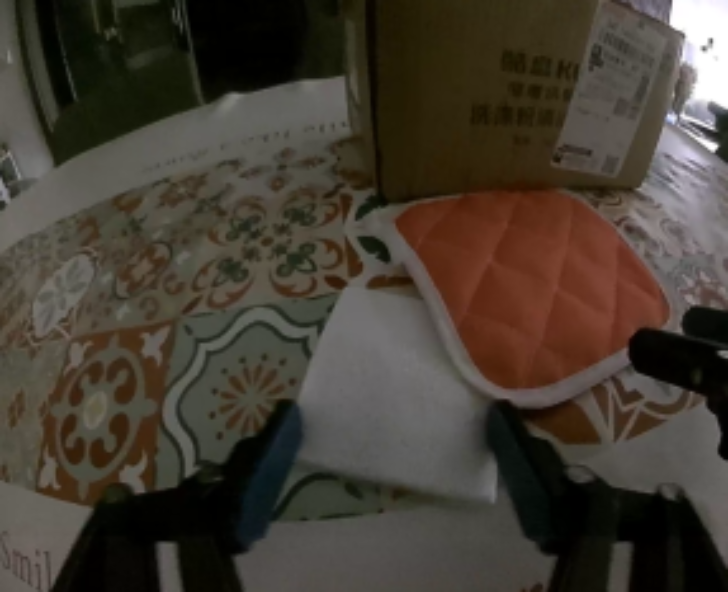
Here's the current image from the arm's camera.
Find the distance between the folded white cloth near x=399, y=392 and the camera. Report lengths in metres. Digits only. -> 0.126
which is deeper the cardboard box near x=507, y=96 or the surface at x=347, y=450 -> cardboard box near x=507, y=96
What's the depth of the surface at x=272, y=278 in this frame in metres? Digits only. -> 0.180
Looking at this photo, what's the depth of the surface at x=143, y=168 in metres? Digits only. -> 0.333
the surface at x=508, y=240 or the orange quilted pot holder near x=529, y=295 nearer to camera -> orange quilted pot holder near x=529, y=295
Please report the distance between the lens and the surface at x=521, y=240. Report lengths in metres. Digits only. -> 0.173
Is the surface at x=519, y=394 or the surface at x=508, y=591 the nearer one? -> surface at x=508, y=591
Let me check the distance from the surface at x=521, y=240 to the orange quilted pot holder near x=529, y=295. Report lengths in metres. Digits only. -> 0.041
